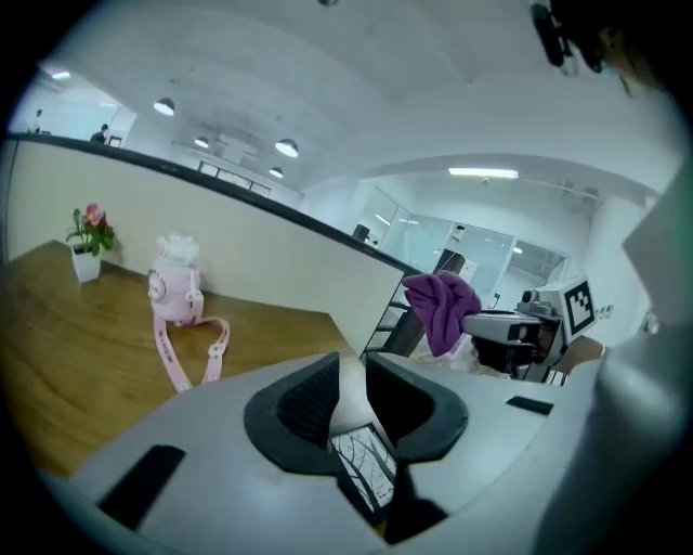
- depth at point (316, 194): 456.6 centimeters
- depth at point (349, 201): 320.8 centimeters
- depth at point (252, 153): 404.4 centimeters
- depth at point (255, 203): 35.8 centimeters
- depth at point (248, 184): 443.2 centimeters
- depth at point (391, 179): 348.7 centimeters
